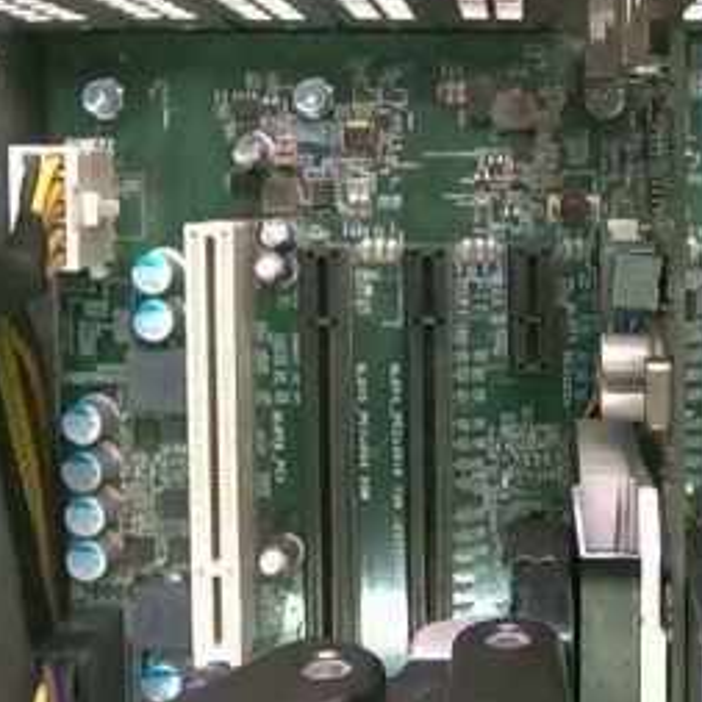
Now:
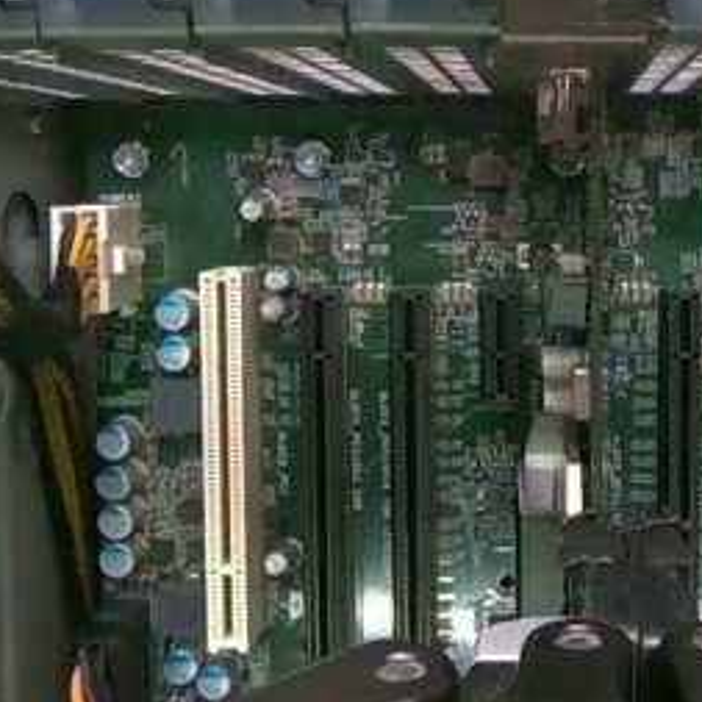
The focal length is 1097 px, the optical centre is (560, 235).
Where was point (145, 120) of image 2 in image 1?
[120, 51]
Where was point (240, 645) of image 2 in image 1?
[231, 657]
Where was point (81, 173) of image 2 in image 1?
[44, 113]
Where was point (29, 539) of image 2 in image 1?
out of view
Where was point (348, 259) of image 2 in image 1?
[354, 212]
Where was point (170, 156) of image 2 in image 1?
[148, 95]
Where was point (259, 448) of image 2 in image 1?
[252, 429]
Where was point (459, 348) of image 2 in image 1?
[481, 313]
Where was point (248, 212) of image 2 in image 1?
[240, 158]
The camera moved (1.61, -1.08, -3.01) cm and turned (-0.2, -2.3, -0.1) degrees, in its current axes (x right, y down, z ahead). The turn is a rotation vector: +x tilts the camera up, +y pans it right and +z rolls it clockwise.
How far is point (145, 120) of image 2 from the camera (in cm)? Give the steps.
Match in image 1: (120, 51)
Lens distortion: small
Without the rotation = (120, 51) rotated by (0.2, 2.3, 0.1) degrees = (170, 49)
Disparity in y = 49 - 120 = -71 px
Pixels from centre = 49 - 235 = -186 px
Depth = (focal length * move down - pixels from centre * move ahead) / disparity = (1097 * (-1.08) - (-186) * (-3.01)) / (-71) = (-1184.76 - 559.86) / (-71) = -1744.62 / (-71) = 24.6 cm
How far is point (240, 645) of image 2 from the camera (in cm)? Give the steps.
Match in image 1: (231, 657)
Lens distortion: small
Without the rotation = (231, 657) rotated by (0.2, 2.3, 0.1) degrees = (278, 647)
Disparity in x = 278 - 240 = 38 px
Pixels from centre = 278 - 560 = -282 px
Depth = (focal length * move right - pixels from centre * move ahead) / disparity = (1097 * 1.61 - (-282) * (-3.01)) / 38 = (1766.17 - 848.82) / 38 = 917.35 / 38 = 24.1 cm
